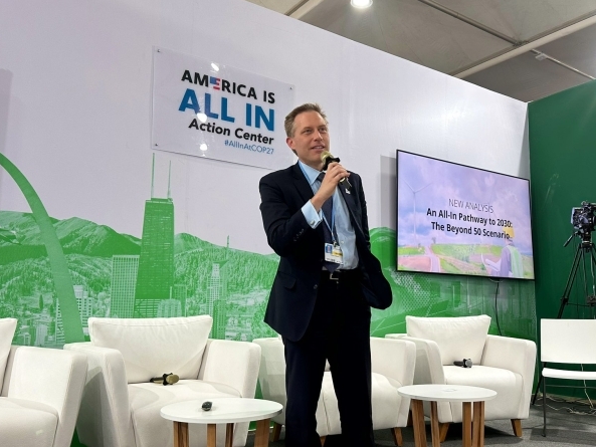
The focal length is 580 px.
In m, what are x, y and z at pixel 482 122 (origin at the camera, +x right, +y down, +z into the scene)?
(1.84, -1.01, 5.71)

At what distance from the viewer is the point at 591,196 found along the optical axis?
213 inches

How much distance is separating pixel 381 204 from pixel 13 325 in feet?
9.53

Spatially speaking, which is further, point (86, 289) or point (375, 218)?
point (375, 218)

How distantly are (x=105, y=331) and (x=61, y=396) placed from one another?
24.5 inches

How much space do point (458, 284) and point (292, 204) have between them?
10.9 feet

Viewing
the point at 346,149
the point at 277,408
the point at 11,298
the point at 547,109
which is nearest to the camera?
the point at 277,408

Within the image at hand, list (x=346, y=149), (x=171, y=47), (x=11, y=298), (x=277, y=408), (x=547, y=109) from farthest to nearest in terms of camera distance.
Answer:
(x=547, y=109), (x=346, y=149), (x=171, y=47), (x=11, y=298), (x=277, y=408)

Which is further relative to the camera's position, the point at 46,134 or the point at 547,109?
the point at 547,109

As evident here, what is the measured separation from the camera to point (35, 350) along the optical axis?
2725 millimetres

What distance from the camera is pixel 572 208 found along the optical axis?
18.0 feet

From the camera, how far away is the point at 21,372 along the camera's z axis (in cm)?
274

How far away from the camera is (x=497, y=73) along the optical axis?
304 inches

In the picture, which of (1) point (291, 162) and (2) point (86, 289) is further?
(1) point (291, 162)

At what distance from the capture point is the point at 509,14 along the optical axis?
20.7 ft

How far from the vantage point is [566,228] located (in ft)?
18.3

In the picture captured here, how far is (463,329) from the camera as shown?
4306mm

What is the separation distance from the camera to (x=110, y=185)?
11.7 feet

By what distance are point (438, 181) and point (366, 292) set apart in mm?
3176

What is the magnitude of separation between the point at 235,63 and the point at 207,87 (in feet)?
1.05

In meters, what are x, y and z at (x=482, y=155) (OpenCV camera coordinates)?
(1.82, -0.67, 5.64)

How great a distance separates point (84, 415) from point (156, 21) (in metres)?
2.47

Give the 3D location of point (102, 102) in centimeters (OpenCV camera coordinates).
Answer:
(-118, -73, 360)
